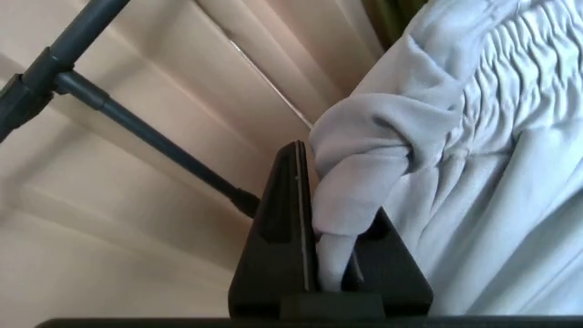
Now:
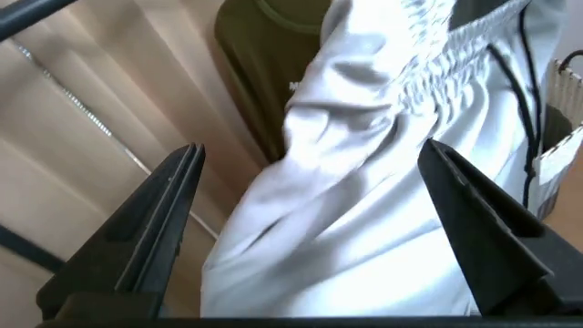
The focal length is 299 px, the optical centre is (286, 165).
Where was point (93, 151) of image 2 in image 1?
[238, 79]
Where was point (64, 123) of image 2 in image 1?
[213, 51]
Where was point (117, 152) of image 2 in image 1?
[258, 79]
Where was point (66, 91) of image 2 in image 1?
[213, 17]
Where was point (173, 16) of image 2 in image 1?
out of view
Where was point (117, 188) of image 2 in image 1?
[260, 114]
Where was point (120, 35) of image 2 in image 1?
out of view
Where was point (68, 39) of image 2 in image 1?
out of view
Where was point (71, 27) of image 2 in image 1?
out of view
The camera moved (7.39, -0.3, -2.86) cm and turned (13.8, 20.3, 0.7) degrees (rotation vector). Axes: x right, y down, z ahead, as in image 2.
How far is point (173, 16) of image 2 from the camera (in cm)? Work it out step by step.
Same point in image 1: out of view, so can't triangulate
Depth ≈ 57.7 cm
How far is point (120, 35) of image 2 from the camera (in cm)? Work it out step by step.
Same point in image 1: out of view, so can't triangulate
Depth ≈ 53.7 cm
